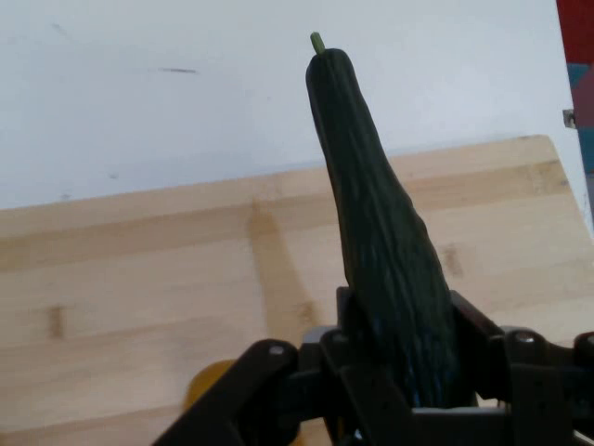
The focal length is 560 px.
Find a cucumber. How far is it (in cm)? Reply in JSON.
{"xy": [393, 268], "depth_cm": 16.1}
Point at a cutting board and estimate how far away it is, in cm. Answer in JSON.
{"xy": [133, 290], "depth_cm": 35.1}
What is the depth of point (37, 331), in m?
0.340
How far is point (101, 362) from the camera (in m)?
0.334
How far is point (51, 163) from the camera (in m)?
0.400
